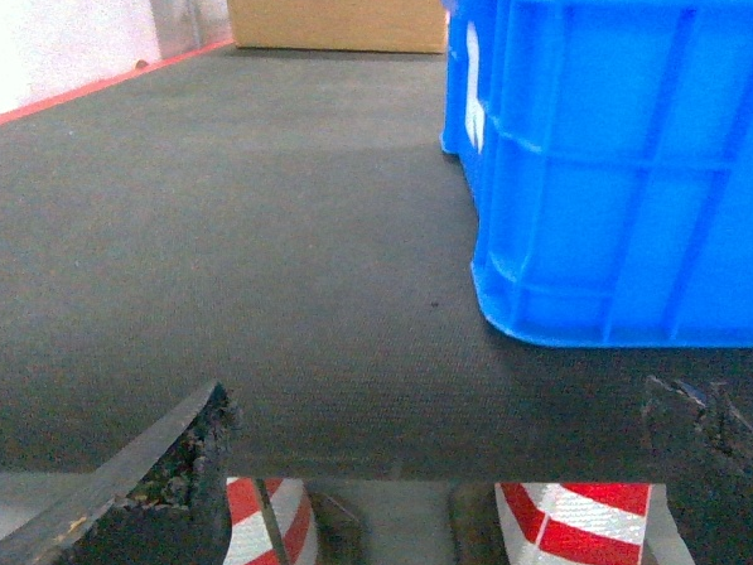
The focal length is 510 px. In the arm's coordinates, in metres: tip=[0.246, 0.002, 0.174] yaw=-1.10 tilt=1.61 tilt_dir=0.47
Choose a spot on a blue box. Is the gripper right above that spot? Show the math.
Blue box: at (633, 172)
Spot straight below the gripper: below the picture
Offset right in the picture ~ 0.076 m
Offset up in the picture ~ 0.108 m
Picture right, in the arm's axes = (cos(yaw), sin(yaw)) = (cos(-1.10), sin(-1.10)) = (0.454, -0.891)
Picture up, in the arm's axes = (-sin(yaw), cos(yaw)) = (0.891, 0.454)
Move = offset right * picture right + offset up * picture up = 0.076 * (0.454, -0.891) + 0.108 * (0.891, 0.454) = (0.131, -0.019) m
Target = tip + move = (0.246, 0.002) + (0.131, -0.019) = (0.377, -0.017) m
Distance to move = sqrt(0.131**2 + (-0.019)**2) = 0.132 m
Lined up (within 0.02 m)? 0.132 >= 0.02, so no
